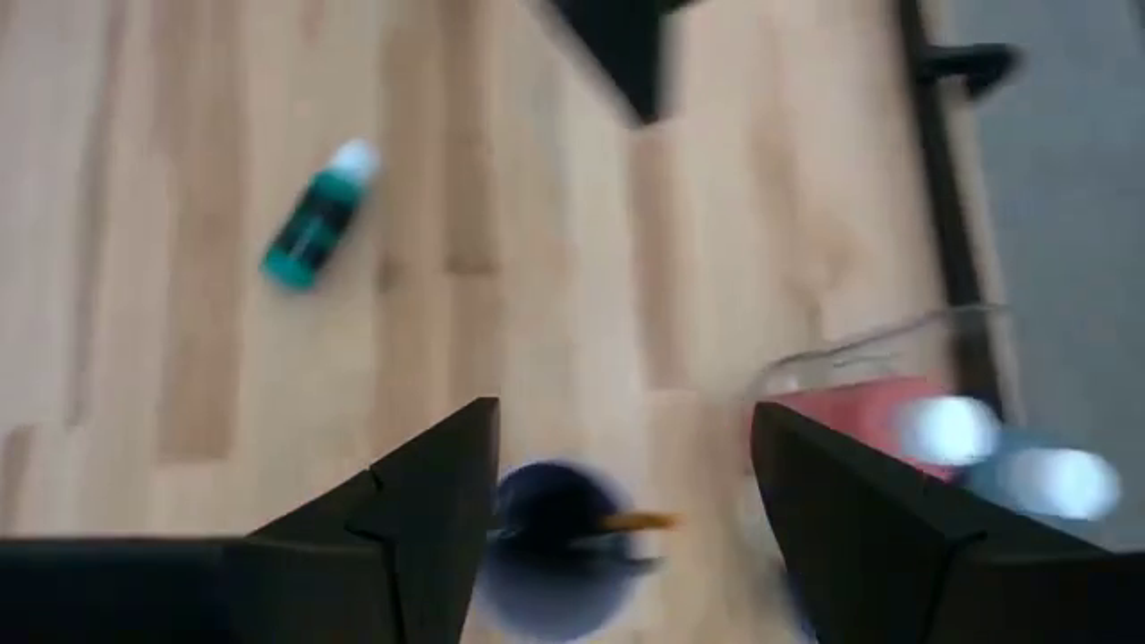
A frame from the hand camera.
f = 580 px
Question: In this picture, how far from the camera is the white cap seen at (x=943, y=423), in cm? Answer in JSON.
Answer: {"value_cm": 23}

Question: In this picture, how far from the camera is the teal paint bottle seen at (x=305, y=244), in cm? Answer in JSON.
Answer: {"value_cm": 36}

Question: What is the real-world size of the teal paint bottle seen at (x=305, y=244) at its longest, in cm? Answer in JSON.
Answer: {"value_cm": 11}

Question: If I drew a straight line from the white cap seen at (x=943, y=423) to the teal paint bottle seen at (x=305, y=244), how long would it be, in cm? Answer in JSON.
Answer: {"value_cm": 35}

